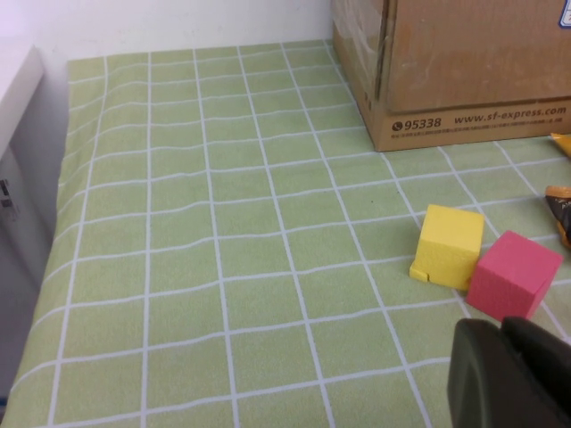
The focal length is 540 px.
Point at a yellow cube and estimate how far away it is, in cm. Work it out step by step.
Position in the image: (451, 235)
Opposite edges: (438, 283), (459, 210)
Size in the image = √((459 - 438)² + (283 - 210)²) = 76 px
Real size ≈ 5.1 cm
Distance = focal length · real size / size in the image = 540 · 5.1 / 76 = 36.2 cm
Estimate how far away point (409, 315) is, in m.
0.346
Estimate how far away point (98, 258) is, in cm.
39.0
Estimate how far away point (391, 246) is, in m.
0.392
